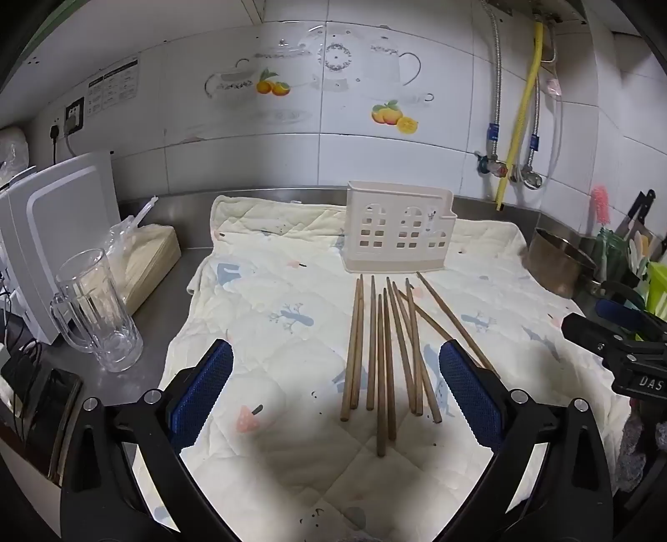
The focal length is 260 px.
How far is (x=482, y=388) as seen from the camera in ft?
0.229

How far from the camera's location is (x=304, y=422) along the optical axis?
200 mm

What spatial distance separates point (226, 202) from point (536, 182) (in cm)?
68.7

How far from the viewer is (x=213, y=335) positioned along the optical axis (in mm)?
280

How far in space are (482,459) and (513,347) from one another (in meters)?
0.176

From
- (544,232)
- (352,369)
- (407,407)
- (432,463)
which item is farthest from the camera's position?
(544,232)

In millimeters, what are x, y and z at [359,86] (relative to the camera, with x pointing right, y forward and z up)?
(44, 399, 349)

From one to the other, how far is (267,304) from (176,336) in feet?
0.446

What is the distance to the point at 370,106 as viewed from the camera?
16.68 inches

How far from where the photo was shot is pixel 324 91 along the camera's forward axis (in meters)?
0.399

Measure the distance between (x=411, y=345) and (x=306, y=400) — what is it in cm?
14.2

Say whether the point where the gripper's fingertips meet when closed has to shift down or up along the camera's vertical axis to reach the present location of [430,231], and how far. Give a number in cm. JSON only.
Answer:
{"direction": "up", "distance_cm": 9.9}

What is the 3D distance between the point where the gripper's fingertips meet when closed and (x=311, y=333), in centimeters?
18.0

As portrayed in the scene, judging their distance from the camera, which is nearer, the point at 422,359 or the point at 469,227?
the point at 422,359

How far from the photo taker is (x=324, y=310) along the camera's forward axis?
342 mm

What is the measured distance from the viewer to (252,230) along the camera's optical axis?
0.474 meters

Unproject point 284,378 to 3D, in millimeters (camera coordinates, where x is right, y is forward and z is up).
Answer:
(-53, 242, -111)

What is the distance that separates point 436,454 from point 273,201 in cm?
45.5

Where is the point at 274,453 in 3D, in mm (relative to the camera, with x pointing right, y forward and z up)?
(-51, 170, -154)

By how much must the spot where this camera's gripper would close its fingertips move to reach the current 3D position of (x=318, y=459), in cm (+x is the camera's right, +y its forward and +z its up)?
(-1.4, 3.9, -12.2)

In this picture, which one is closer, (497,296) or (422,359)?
(422,359)

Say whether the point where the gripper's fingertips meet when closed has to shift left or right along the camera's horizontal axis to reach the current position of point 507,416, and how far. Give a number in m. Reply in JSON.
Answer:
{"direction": "right", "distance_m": 0.053}

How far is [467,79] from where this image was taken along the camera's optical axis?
0.393m

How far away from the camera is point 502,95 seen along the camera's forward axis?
0.406m

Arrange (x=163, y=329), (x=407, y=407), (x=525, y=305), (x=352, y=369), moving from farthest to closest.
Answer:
1. (x=525, y=305)
2. (x=163, y=329)
3. (x=352, y=369)
4. (x=407, y=407)

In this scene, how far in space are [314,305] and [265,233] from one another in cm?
20.6

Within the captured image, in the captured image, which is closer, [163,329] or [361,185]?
[163,329]
